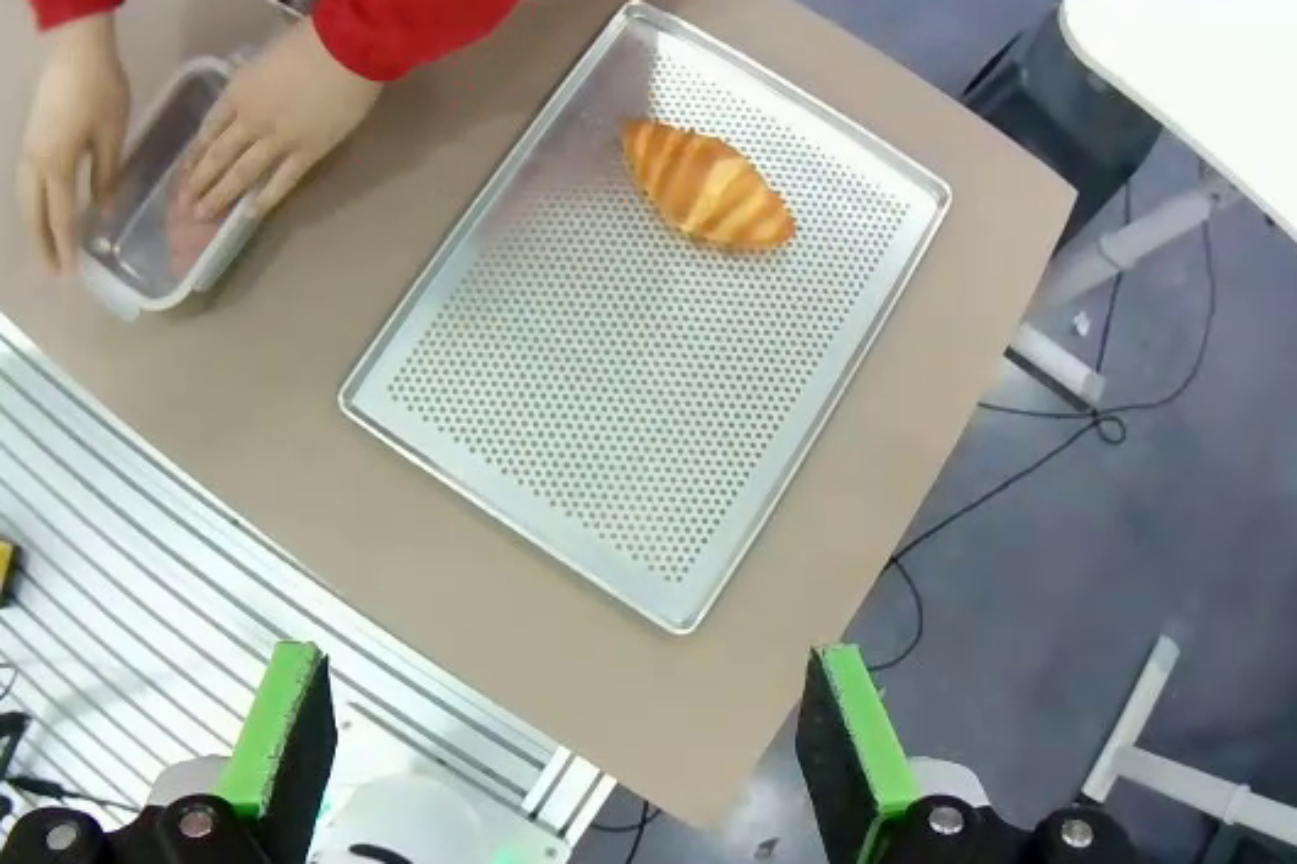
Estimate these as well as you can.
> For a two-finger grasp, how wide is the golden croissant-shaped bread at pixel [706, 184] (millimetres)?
72 mm.
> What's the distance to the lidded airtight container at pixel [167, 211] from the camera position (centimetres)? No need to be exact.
64 cm.
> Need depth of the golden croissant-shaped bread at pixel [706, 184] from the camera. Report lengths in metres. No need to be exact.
0.61 m.
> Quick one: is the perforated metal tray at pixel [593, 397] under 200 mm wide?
No.
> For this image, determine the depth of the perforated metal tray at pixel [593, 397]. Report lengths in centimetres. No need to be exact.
64 cm.
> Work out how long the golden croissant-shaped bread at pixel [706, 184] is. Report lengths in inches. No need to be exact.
6 in.
